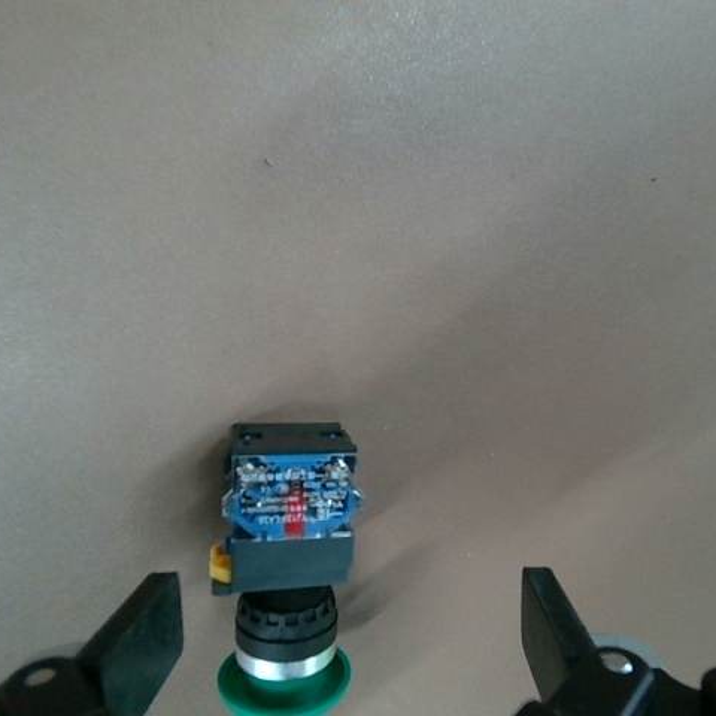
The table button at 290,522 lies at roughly 15.3 centimetres from the camera.
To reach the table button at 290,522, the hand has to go left.
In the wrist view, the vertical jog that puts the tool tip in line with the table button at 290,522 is 2.1 centimetres up.
